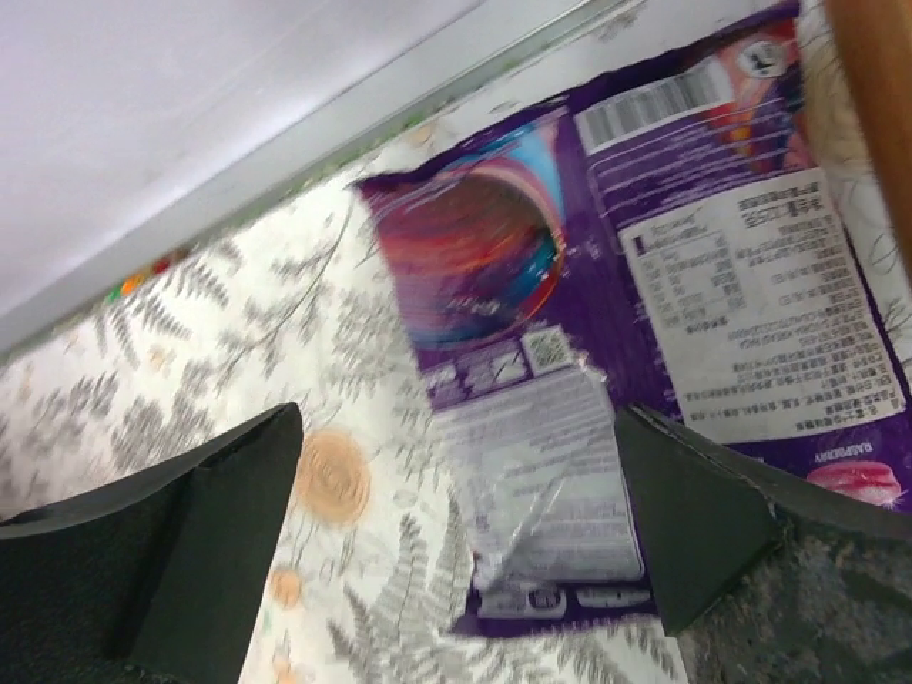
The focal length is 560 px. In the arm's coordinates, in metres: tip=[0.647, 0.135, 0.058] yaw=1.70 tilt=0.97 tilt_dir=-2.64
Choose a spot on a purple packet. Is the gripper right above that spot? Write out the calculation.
Purple packet: at (631, 242)
Where the gripper would land: (482, 405)
Offset right in the picture ≈ 0.043 m
Offset up in the picture ≈ 0.044 m
Picture right, in the arm's axes = (cos(yaw), sin(yaw)) = (cos(1.70), sin(1.70)) = (-0.129, 0.992)
Picture up, in the arm's axes = (-sin(yaw), cos(yaw)) = (-0.992, -0.129)
Move = offset right × picture right + offset up × picture up = 0.043 × (-0.129, 0.992) + 0.044 × (-0.992, -0.129) = (-0.049, 0.037) m
Goal = tip + move = (0.647, 0.135) + (-0.049, 0.037) = (0.598, 0.172) m
Length of the move = √((-0.049)² + 0.037²) = 0.061 m
Lined up (within 0.02 m)? 0.061 ≥ 0.02, so no
